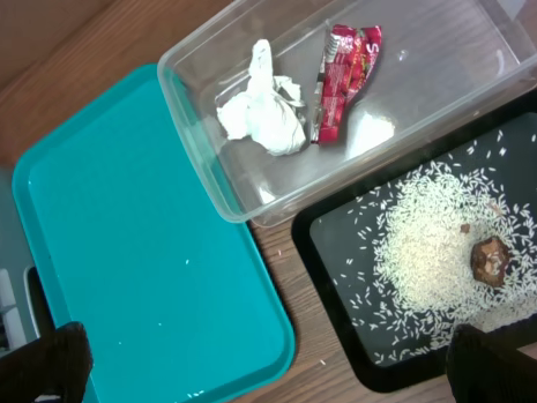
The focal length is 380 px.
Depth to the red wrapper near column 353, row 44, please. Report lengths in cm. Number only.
38.1
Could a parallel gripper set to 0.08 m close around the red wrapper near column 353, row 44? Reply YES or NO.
YES
